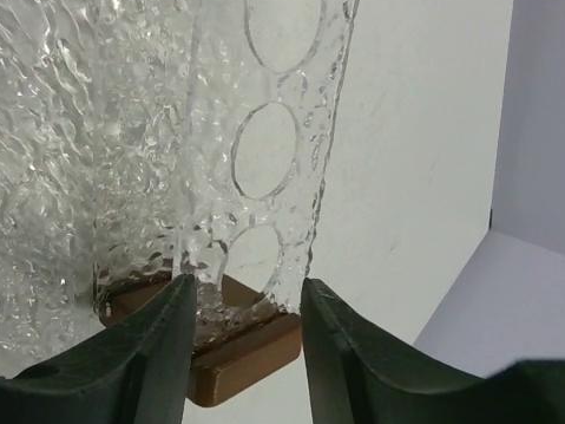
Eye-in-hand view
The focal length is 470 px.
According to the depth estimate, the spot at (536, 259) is 0.72 m from the camera.
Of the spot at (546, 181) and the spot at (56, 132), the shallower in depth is the spot at (56, 132).
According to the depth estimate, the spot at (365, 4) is 0.30 m from the camera.
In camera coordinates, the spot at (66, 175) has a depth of 0.18 m.
